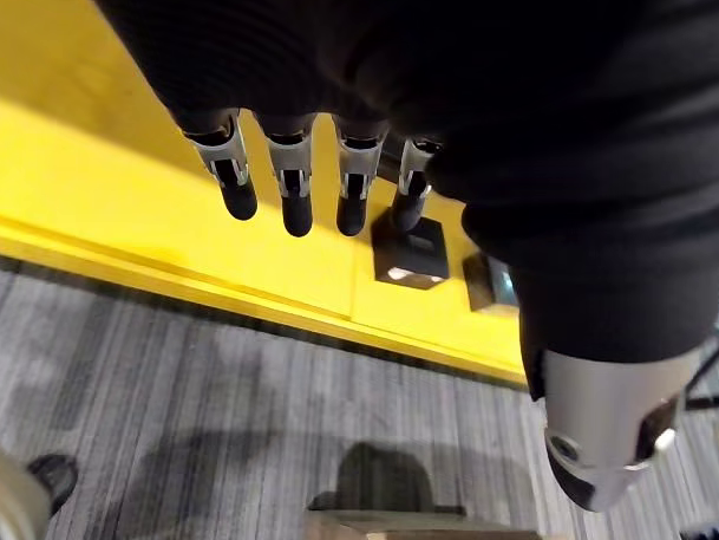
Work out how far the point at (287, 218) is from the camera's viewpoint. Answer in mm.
173 millimetres
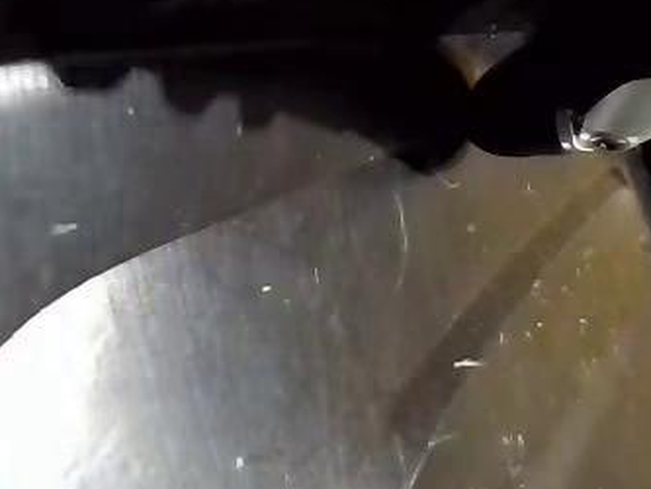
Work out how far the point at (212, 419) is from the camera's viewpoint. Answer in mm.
89 millimetres
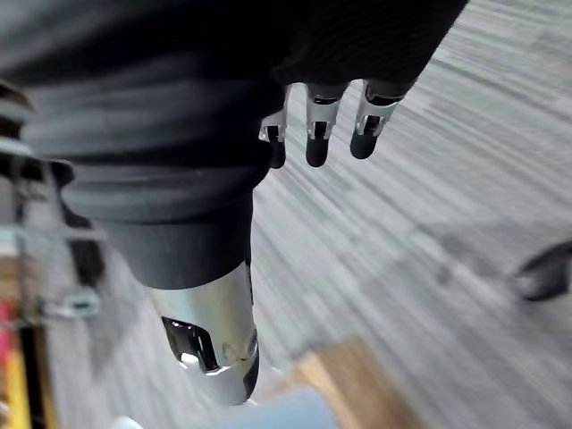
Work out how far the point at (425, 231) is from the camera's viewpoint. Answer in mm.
630 millimetres
